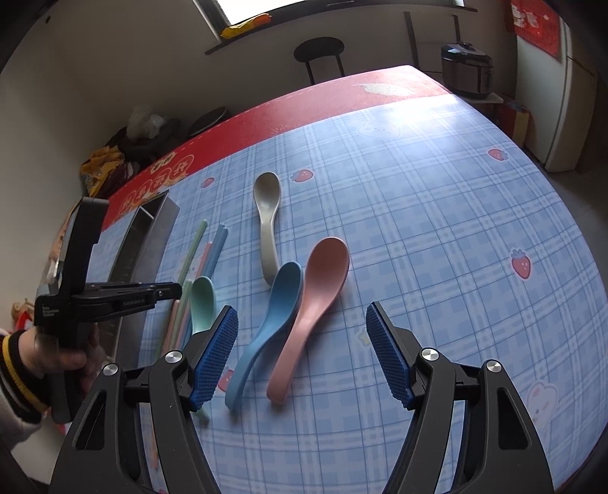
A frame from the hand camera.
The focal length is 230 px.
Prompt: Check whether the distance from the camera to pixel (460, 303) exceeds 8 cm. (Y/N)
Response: Y

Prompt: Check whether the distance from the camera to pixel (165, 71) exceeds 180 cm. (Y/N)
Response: N

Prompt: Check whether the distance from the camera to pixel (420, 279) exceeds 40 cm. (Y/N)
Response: N

